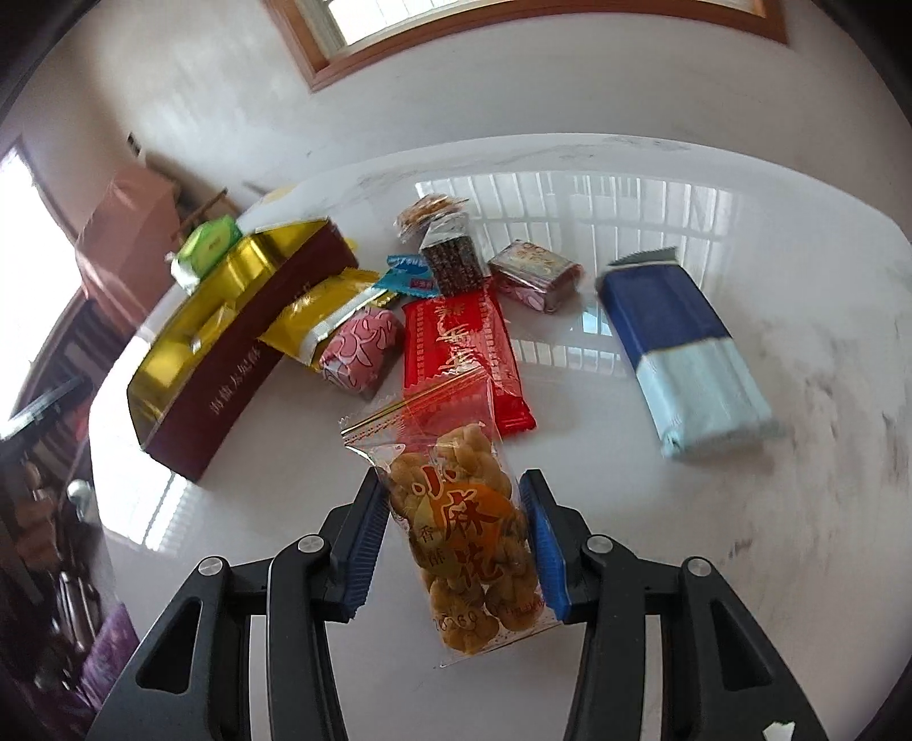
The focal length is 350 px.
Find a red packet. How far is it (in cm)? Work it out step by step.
Location: (460, 333)
Endpoints: (403, 386), (512, 353)
Span in pixels = sqrt((512 - 403)^2 + (386 - 353)^2) = 114 px
Physical span: about 5.5 cm
Depth = focal length * physical span / span in pixels = 350 * 5.5 / 114 = 16.9 cm
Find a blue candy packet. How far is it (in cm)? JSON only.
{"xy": [410, 276], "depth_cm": 21.1}
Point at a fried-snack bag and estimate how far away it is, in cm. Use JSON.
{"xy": [454, 495], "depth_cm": 9.6}
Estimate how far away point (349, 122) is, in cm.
97.7
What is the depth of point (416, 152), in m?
0.468
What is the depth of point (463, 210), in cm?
22.3
